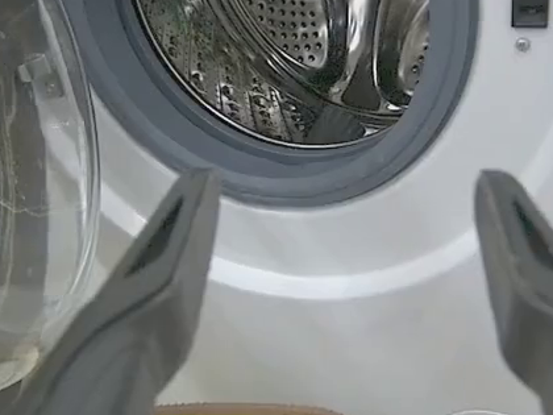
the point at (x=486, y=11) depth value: 39cm
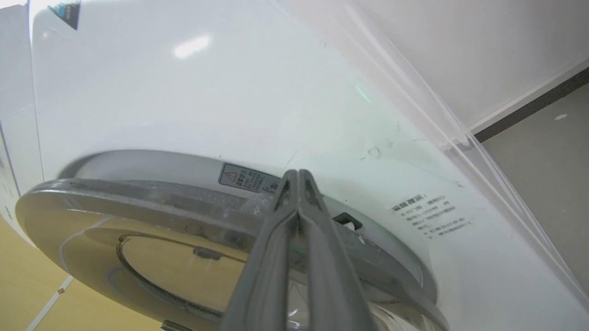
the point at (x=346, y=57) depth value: 10cm
